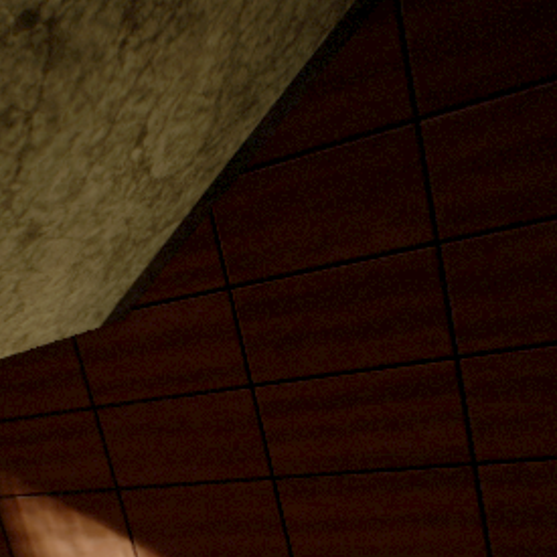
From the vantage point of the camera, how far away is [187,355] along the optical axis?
3.33m

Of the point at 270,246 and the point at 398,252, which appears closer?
the point at 398,252

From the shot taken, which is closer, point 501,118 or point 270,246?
point 501,118

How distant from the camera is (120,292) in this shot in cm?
309

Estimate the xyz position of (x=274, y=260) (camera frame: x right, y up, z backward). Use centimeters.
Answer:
(-2, 6, -310)

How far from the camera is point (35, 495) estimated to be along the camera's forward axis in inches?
151

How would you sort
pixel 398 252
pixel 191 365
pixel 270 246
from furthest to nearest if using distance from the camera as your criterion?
pixel 191 365, pixel 270 246, pixel 398 252

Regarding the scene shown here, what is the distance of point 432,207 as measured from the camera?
9.30 feet

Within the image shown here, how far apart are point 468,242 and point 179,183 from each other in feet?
3.98

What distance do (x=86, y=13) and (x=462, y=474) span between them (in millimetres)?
2371

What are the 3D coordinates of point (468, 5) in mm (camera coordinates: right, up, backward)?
(716, 1003, -2719)

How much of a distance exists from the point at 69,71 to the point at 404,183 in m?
1.59

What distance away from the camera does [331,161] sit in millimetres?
2963

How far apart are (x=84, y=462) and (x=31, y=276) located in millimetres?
1779

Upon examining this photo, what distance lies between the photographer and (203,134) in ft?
8.20

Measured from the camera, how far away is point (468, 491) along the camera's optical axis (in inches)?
114

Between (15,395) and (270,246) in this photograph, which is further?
(15,395)

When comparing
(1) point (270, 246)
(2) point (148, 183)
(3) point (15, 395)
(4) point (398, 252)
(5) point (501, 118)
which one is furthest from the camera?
(3) point (15, 395)

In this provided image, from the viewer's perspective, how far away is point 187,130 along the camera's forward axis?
7.80ft

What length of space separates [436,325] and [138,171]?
142cm

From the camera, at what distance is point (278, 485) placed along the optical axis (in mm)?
3232

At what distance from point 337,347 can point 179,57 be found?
1.52 metres

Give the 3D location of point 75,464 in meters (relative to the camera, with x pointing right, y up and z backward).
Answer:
(-1.21, -1.12, -3.69)
